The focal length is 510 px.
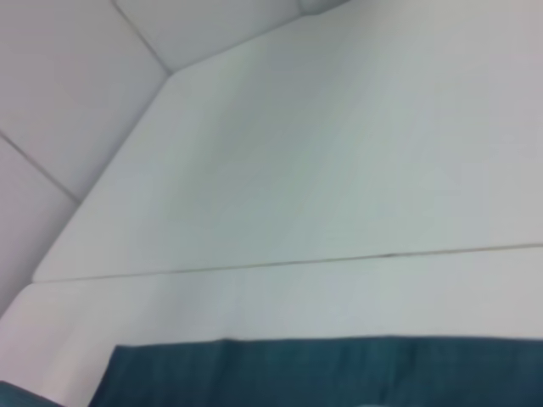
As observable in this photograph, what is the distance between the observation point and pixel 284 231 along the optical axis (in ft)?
1.950

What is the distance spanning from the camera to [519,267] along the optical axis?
1.302ft

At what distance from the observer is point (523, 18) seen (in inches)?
24.00

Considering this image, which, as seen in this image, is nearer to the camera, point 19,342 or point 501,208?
point 501,208

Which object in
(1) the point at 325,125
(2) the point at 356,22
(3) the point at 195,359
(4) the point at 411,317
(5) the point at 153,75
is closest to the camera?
(4) the point at 411,317

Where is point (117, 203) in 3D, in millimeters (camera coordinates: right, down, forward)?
(-284, -3, 924)

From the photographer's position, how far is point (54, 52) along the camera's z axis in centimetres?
102.6

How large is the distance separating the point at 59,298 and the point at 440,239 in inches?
23.67

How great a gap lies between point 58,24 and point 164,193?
466 mm

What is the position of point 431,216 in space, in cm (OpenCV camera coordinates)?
(14.5, 1.1, 48.2)

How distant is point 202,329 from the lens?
560 millimetres

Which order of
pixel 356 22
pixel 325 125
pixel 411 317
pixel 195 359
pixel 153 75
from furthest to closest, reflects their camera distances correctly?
pixel 153 75
pixel 356 22
pixel 325 125
pixel 195 359
pixel 411 317

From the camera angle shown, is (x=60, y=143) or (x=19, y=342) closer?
(x=19, y=342)

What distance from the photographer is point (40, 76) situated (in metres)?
1.002

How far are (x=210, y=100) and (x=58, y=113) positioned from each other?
1.000ft

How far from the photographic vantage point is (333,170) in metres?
0.621

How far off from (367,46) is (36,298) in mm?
663

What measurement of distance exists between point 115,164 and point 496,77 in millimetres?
759

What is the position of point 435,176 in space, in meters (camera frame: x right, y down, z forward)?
(0.158, -0.028, 0.514)

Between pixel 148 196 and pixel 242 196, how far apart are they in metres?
0.241

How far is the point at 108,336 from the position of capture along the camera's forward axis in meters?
0.656

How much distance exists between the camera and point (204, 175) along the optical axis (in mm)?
807

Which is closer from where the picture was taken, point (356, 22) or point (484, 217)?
point (484, 217)
